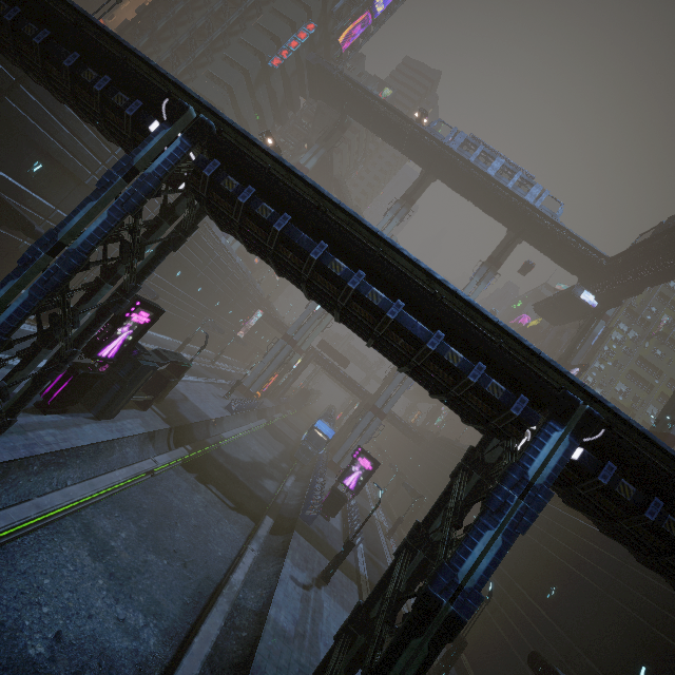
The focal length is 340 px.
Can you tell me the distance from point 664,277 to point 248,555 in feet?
162

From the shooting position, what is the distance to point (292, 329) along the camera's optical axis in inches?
1833

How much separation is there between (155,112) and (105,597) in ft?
49.2

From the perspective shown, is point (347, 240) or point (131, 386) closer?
point (347, 240)

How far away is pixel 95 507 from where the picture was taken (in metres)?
13.1

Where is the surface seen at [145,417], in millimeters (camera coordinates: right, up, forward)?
(-11344, -4693, 19891)

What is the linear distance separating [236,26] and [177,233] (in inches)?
1844

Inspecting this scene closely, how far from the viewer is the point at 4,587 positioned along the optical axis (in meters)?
8.76

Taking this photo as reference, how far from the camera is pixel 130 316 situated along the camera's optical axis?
14445 millimetres

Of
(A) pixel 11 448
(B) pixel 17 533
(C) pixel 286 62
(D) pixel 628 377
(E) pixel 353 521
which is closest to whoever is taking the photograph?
(B) pixel 17 533

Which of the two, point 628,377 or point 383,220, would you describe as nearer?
point 383,220

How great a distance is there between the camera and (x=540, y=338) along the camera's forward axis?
75.7 metres

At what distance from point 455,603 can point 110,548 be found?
38.1ft

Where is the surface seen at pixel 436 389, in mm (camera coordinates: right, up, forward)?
(2913, -1542, 9969)

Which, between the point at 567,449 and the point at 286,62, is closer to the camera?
the point at 567,449

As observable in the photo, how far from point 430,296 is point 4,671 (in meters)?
13.0

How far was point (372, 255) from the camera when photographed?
361 inches

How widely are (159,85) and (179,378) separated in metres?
15.8

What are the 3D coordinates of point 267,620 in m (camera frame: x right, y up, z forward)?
(-2.64, -10.66, 12.70)

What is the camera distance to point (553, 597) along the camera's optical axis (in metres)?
20.6

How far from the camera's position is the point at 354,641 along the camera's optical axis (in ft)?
33.2

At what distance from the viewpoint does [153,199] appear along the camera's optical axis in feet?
90.0

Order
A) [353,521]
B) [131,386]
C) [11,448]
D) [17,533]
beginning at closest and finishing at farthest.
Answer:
[17,533] → [11,448] → [131,386] → [353,521]
